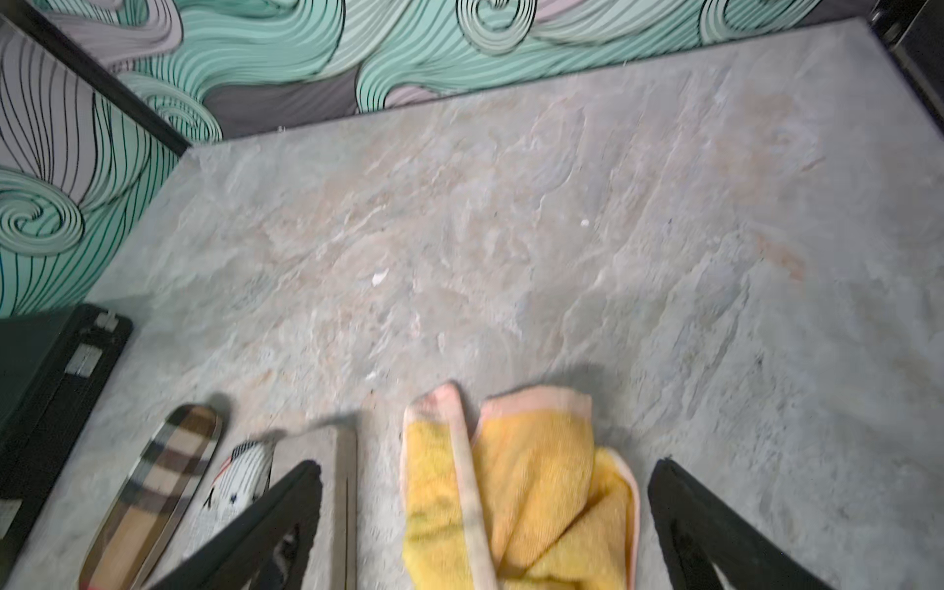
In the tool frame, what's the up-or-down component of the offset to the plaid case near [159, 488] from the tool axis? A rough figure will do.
21 centimetres down.

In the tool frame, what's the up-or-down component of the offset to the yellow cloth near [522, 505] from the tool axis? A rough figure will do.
14 centimetres down.

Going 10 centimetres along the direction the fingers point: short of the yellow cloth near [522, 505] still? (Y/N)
N.

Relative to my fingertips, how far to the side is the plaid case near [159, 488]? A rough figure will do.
31 centimetres to the left.

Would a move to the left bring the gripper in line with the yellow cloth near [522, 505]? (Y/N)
N.

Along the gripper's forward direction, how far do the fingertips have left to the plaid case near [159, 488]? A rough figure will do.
Approximately 14 centimetres.

